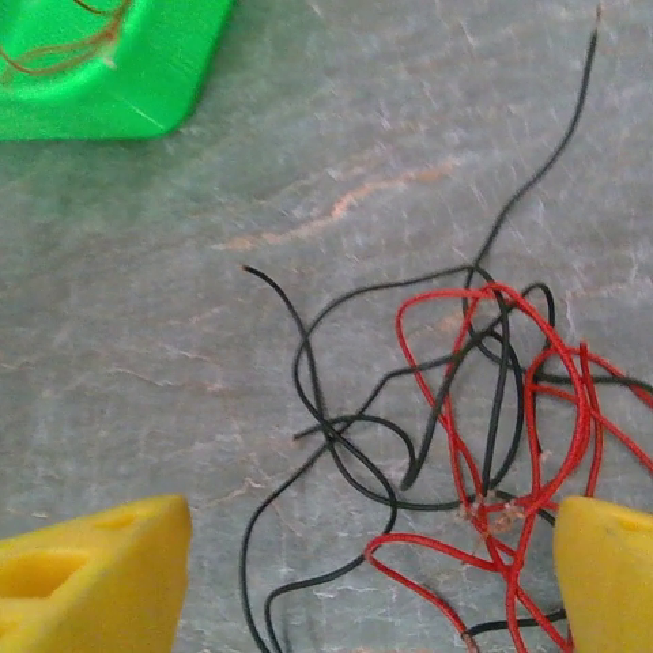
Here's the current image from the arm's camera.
Question: The green basket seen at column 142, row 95 is to the right of the end effector, true?
(A) Yes
(B) No
Answer: (B) No

Question: What's the approach-axis offset to the green basket from the fingertips?
(A) 0.57 m
(B) 0.96 m
(C) 1.60 m
(D) 0.34 m
Answer: (D) 0.34 m

Question: In the wrist-mounted camera's picture, how far above or below the tool's aim does the green basket appear?
(A) 0.05 m down
(B) 0.05 m up
Answer: (B) 0.05 m up

